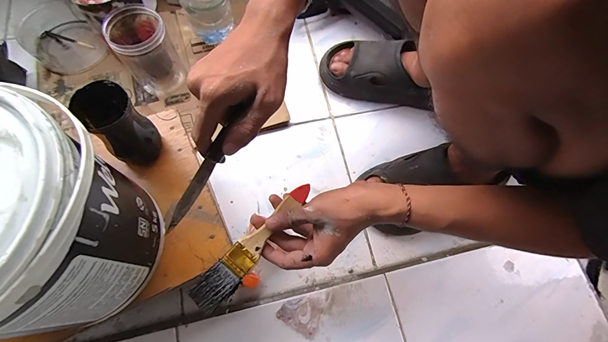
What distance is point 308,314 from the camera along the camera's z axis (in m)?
0.43

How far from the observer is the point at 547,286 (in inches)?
18.26

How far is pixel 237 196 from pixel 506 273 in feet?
1.43

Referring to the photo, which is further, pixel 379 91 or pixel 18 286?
pixel 379 91

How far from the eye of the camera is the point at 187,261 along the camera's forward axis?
360 mm

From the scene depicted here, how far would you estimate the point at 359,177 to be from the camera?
52.6 centimetres

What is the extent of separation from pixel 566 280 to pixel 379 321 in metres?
0.29

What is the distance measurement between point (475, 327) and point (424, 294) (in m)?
0.08

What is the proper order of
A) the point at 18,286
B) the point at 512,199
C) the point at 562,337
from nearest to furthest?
the point at 18,286
the point at 512,199
the point at 562,337

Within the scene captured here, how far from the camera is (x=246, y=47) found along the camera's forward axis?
26.5cm

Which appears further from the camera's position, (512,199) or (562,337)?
(562,337)

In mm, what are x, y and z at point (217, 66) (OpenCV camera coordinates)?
(-73, -88, 261)

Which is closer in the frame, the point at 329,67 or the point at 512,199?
the point at 512,199

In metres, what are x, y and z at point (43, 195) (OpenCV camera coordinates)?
(-0.159, 0.015, 0.190)

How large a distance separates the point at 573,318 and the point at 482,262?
15.0 centimetres

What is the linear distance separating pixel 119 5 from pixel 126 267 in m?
0.42

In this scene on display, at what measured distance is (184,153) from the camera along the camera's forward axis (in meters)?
0.41

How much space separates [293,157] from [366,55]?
23.1 cm

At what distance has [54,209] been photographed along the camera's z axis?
0.19 metres

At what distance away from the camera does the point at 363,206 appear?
1.016 feet

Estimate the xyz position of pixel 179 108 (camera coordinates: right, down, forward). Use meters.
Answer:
(-0.227, -0.115, 0.566)

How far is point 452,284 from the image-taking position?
0.46m

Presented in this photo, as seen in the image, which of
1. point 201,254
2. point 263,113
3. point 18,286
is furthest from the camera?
point 201,254
